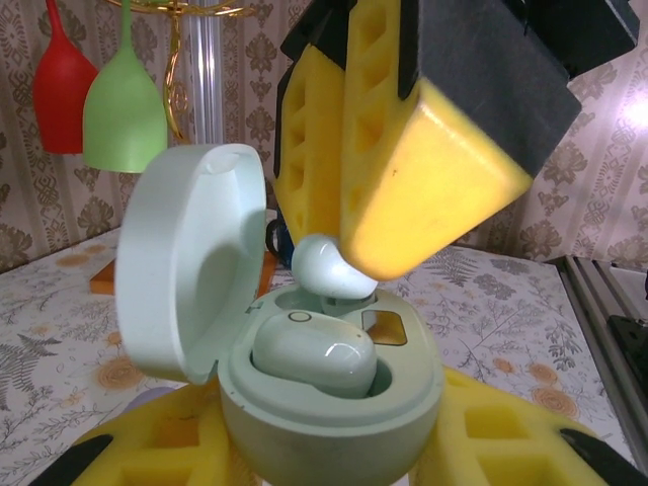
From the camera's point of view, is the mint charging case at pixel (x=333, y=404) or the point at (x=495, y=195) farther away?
the point at (x=495, y=195)
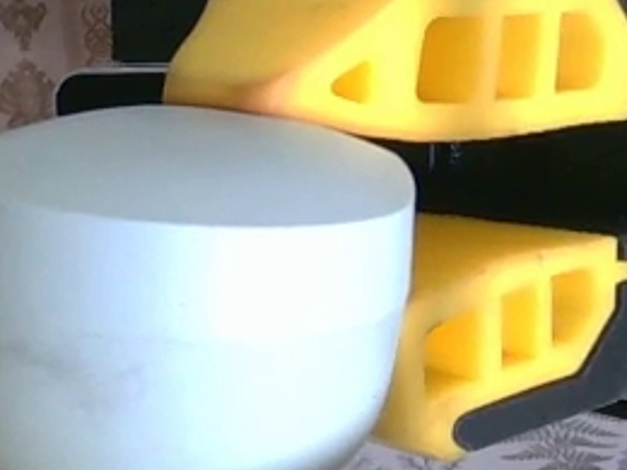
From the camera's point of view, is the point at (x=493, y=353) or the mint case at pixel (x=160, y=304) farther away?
the point at (x=493, y=353)
